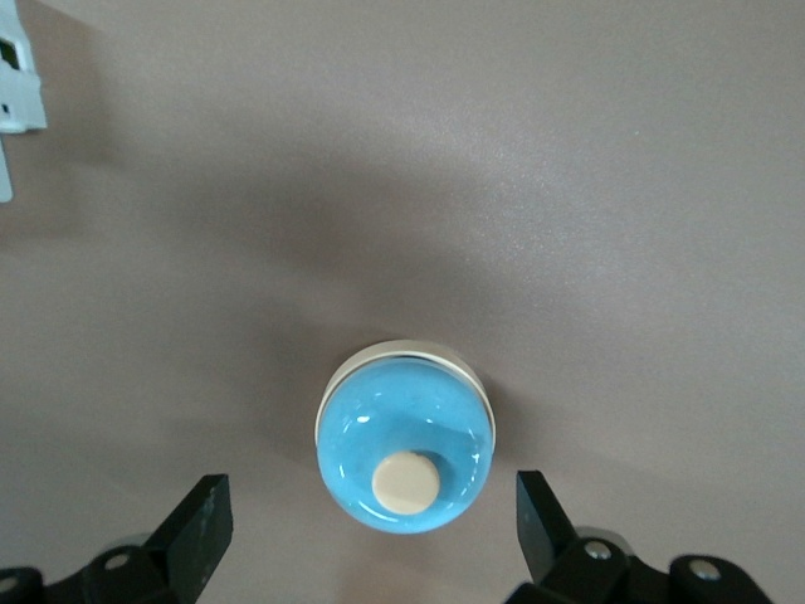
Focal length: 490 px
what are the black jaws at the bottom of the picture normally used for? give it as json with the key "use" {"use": "grasping and holding objects"}
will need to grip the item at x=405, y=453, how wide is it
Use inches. Around 2.2 inches.
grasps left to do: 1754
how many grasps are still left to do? there are 1754 grasps left to do.
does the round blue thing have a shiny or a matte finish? it has a shiny finish, with bright light reflections on it.
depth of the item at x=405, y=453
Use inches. Around 5.5 inches.
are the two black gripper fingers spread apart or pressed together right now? they're spread apart, with a clear gap between them.
